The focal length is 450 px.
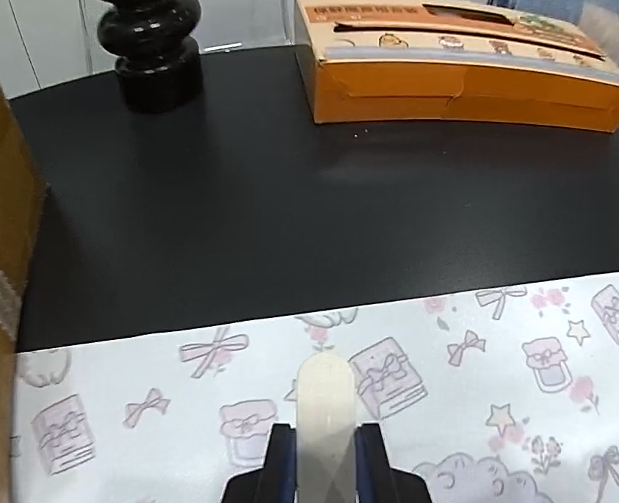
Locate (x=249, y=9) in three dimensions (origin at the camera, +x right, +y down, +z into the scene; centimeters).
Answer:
(-14.9, -60.4, 99.6)

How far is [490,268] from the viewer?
0.286m

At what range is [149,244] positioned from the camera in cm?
29.2

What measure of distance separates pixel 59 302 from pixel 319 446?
0.228 meters

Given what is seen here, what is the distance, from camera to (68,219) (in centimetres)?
30.7

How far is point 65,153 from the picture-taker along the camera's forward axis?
35.4 cm

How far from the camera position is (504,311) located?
10.48 inches

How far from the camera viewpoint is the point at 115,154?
34.9 centimetres

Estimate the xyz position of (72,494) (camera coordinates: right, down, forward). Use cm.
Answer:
(-13.1, 12.6, 19.4)

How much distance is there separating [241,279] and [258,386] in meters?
0.070

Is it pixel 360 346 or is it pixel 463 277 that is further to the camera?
pixel 463 277

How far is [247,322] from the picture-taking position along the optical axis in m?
0.259

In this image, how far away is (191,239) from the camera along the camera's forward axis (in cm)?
29.5

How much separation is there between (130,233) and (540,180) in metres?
0.324

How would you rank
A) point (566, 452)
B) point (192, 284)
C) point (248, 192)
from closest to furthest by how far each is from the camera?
point (566, 452)
point (192, 284)
point (248, 192)

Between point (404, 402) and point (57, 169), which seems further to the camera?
point (57, 169)

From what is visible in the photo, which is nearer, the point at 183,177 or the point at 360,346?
the point at 360,346

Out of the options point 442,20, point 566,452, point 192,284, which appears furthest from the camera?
point 442,20

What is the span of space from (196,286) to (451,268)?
0.535 ft

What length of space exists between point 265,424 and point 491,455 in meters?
0.125

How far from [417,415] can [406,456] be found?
24 mm

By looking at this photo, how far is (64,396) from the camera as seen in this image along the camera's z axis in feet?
0.746

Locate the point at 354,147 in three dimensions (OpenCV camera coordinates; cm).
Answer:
(3.5, -8.4, 35.2)
